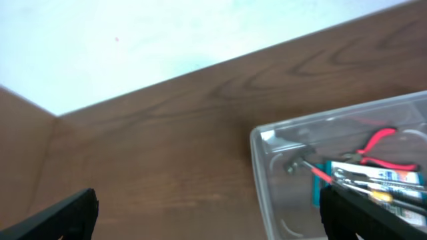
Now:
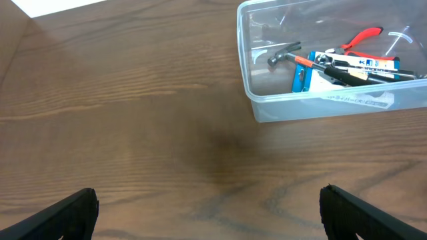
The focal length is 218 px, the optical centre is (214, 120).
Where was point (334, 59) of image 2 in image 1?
[352, 172]
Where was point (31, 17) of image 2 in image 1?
[56, 115]
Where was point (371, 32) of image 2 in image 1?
[386, 134]
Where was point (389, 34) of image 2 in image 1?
[404, 132]
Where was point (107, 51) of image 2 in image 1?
[128, 154]
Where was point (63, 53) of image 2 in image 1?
[87, 155]
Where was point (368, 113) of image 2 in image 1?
hidden
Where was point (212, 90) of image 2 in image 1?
[232, 201]
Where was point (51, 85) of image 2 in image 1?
[78, 192]
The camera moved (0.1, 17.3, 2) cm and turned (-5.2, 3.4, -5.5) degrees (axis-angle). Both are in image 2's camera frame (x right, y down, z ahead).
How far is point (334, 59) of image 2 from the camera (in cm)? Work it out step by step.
Match in image 1: (352, 172)
Lens distortion: small
Without the rotation = (352, 172) rotated by (5.2, -3.4, 5.5) degrees = (328, 162)
Disparity in y = 162 − 59 = 103 px
Pixels from centre = 162 − 120 = 42 px
Depth = (focal length × move down − pixels from centre × move ahead) ÷ disparity = (218 × 17.3 − 42 × 2) ÷ 103 = (3771.4 − 84) ÷ 103 = 3687.4 ÷ 103 = 35.8 cm
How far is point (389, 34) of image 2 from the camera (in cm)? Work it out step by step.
Match in image 1: (404, 132)
Lens distortion: small
Without the rotation = (404, 132) rotated by (5.2, -3.4, 5.5) degrees = (381, 129)
Disparity in y = 129 − 34 = 95 px
Pixels from centre = 129 − 120 = 9 px
Depth = (focal length × move down − pixels from centre × move ahead) ÷ disparity = (218 × 17.3 − 9 × 2) ÷ 95 = (3771.4 − 18) ÷ 95 = 3753.4 ÷ 95 = 39.5 cm
